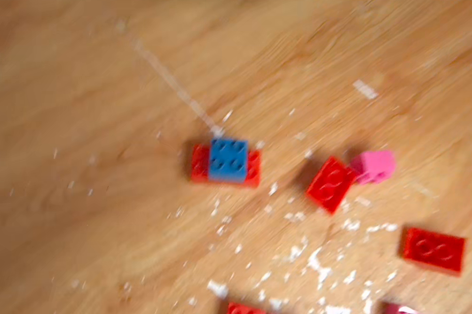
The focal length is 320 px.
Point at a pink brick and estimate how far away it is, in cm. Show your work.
Pixel: (373, 164)
Endpoints: (352, 168), (395, 165)
Apparent size = sqrt((395 - 352)^2 + (168 - 165)^2) = 43 px
Real size: about 3.9 cm
Distance from the camera = focal length * real size / apparent size = 320 * 3.9 / 43 = 29.0 cm
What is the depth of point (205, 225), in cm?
29.2
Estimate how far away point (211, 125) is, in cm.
31.6
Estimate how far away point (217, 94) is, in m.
0.325
